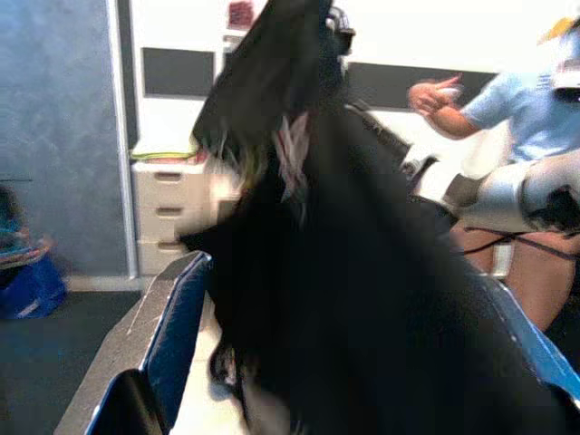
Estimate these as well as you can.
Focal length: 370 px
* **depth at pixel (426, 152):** 394 mm
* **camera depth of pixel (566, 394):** 67 mm
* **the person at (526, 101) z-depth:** 992 mm
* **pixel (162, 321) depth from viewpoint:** 75 mm
